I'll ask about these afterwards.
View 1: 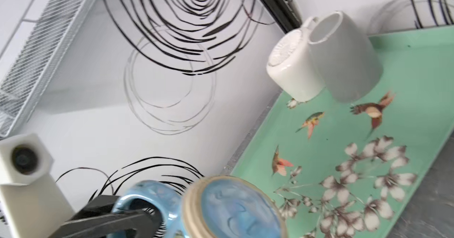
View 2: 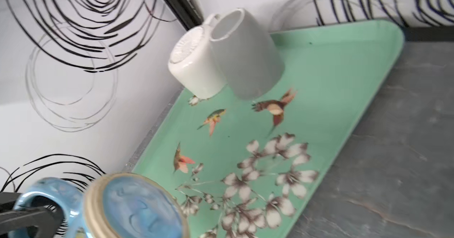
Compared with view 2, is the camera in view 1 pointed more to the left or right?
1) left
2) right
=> 1) left
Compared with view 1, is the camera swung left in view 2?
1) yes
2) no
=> 2) no
